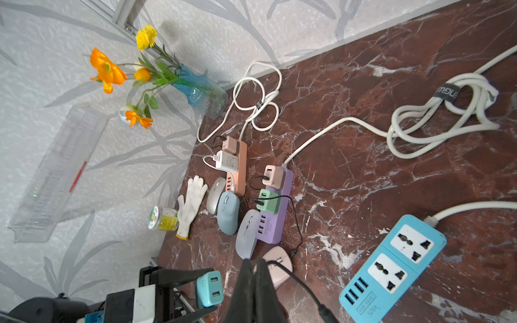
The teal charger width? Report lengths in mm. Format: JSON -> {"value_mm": 41}
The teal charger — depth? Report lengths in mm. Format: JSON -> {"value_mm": 269}
